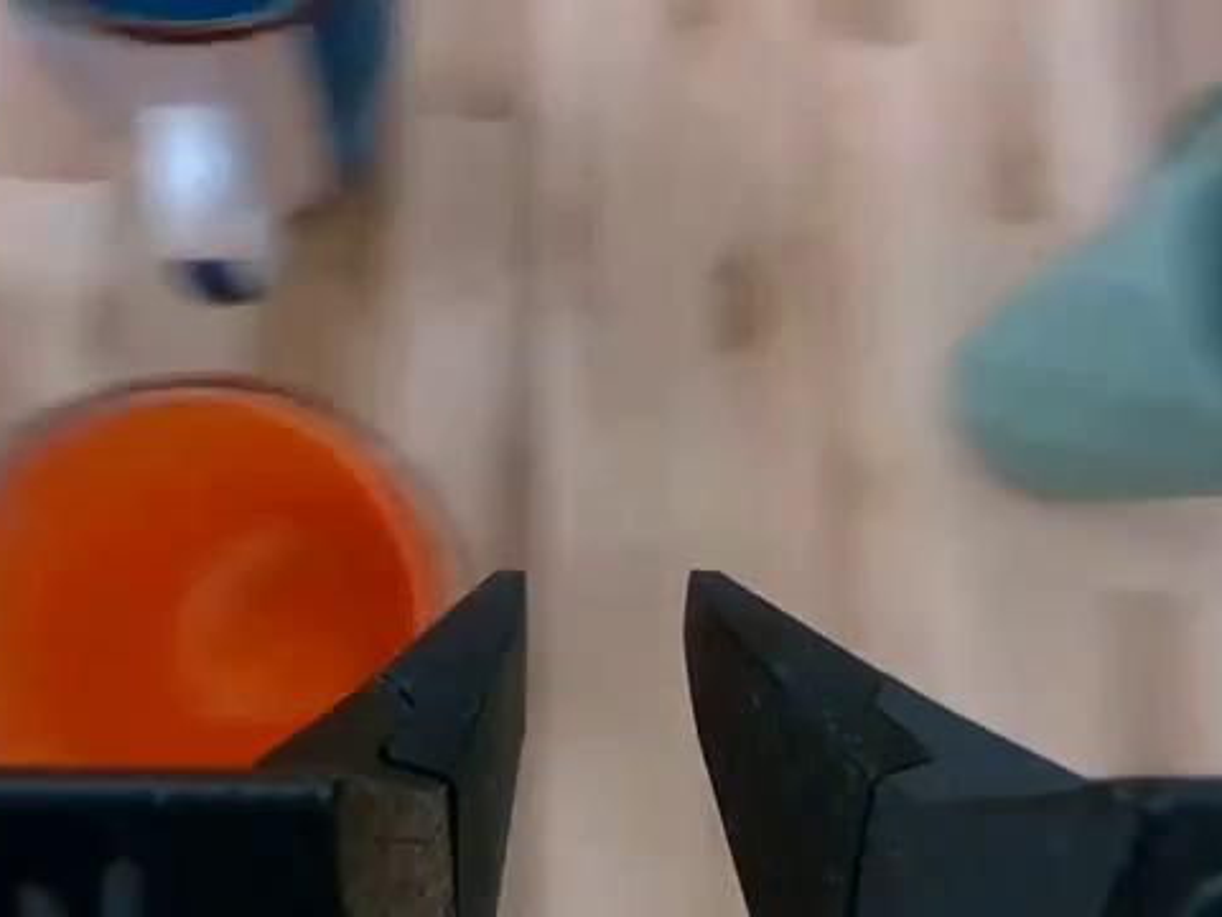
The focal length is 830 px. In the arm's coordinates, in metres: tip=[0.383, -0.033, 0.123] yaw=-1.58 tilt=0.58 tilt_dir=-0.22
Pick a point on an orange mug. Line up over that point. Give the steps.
Orange mug: at (189, 569)
Spot straight below the gripper: (519, 631)
Offset right in the image ≈ -0.083 m
Offset up in the image ≈ 0.013 m
Image right, in the arm's axes = (cos(yaw), sin(yaw)) = (cos(-1.58), sin(-1.58)) = (-0.009, -1.000)
Image up, in the arm's axes = (-sin(yaw), cos(yaw)) = (1.000, -0.009)
Move = offset right × image right + offset up × image up = -0.083 × (-0.009, -1.000) + 0.013 × (1.000, -0.009) = (0.014, 0.083) m
Target = tip + move = (0.383, -0.033) + (0.014, 0.083) = (0.397, 0.050) m
Distance to move = √(0.014² + 0.083²) = 0.084 m
Lined up before the move (within 0.02 m)? 0.084 ≥ 0.02, so no
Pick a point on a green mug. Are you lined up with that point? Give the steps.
Green mug: at (1151, 380)
Spot straight below the gripper: (519, 631)
Offset right in the image ≈ 0.139 m
Offset up in the image ≈ 0.055 m
Image right, in the arm's axes = (cos(yaw), sin(yaw)) = (cos(-1.58), sin(-1.58)) = (-0.009, -1.000)
Image up, in the arm's axes = (-sin(yaw), cos(yaw)) = (1.000, -0.009)
Move = offset right × image right + offset up × image up = 0.139 × (-0.009, -1.000) + 0.055 × (1.000, -0.009) = (0.054, -0.139) m
Target = tip + move = (0.383, -0.033) + (0.054, -0.139) = (0.437, -0.172) m
Distance to move = √(0.054² + (-0.139)²) = 0.149 m
Lined up (within 0.02 m)? 0.149 ≥ 0.02, so no
